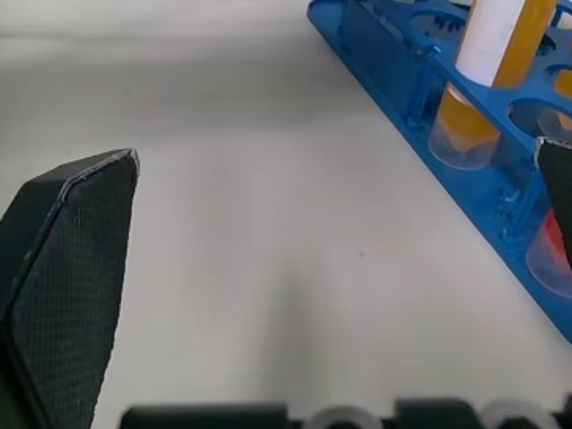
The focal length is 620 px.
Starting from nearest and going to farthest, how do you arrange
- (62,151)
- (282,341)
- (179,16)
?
(282,341) → (62,151) → (179,16)

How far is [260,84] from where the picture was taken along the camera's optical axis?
286 millimetres

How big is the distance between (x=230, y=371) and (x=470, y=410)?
0.441ft

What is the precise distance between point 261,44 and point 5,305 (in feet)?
0.88

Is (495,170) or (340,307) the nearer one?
(340,307)

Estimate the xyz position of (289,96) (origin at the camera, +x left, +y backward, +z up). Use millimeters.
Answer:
(-2, -282, 54)

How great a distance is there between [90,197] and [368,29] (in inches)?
8.92

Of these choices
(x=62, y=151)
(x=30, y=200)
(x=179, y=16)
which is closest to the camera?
(x=30, y=200)

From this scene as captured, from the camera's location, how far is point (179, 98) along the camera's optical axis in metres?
0.27

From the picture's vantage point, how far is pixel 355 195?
0.791 feet

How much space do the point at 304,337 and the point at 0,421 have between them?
0.436ft

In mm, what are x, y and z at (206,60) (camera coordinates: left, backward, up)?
(38, -294, 74)

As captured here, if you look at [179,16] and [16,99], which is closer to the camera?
[16,99]

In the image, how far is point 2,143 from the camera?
23.6 centimetres

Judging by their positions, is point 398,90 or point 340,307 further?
point 398,90

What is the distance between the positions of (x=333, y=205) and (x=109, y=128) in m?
0.10

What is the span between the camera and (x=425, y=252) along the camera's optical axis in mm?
225

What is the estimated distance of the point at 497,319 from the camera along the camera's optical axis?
0.679 feet

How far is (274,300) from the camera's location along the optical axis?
0.20 m

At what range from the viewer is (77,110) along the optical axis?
0.25 m

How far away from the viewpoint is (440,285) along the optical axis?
21.5 centimetres

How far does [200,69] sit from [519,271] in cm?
16.5

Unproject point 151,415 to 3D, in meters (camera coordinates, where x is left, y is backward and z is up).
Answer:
(0.011, -0.052, -0.017)
